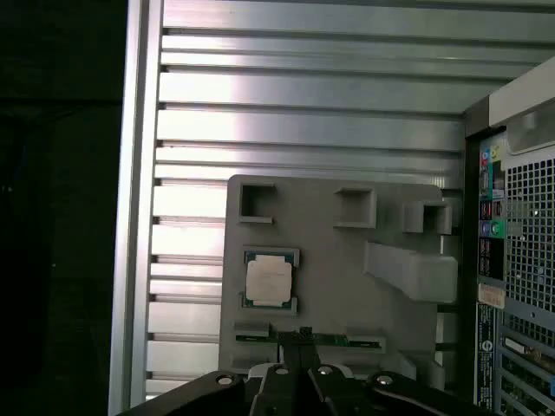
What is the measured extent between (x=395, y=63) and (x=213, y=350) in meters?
0.35

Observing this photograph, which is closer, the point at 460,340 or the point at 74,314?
the point at 460,340

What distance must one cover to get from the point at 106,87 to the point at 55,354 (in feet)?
3.11

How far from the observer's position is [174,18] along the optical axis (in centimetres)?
36.1

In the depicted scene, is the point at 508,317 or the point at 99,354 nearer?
the point at 508,317

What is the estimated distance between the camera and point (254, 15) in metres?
0.36

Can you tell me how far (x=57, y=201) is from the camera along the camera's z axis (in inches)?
47.00

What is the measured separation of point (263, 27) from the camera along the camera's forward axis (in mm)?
360

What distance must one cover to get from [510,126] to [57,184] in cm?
132.0

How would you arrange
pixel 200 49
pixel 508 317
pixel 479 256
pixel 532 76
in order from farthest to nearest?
pixel 200 49, pixel 479 256, pixel 508 317, pixel 532 76

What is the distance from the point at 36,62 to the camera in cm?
119.0

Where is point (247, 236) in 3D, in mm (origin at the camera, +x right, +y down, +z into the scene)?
(-28, 25, 347)

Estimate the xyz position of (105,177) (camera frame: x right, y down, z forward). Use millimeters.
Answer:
(-593, -120, 1192)

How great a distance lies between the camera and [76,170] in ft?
3.91

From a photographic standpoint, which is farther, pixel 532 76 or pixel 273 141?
pixel 273 141

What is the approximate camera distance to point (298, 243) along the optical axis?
0.35 meters

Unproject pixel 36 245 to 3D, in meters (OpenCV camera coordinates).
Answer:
(-0.837, 0.119, 1.192)

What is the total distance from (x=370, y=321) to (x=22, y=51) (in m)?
1.46

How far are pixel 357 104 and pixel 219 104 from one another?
0.471ft

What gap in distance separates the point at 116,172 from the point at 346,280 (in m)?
1.07

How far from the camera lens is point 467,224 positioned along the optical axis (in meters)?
0.34

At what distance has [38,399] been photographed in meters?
1.18

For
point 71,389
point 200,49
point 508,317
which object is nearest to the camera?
point 508,317
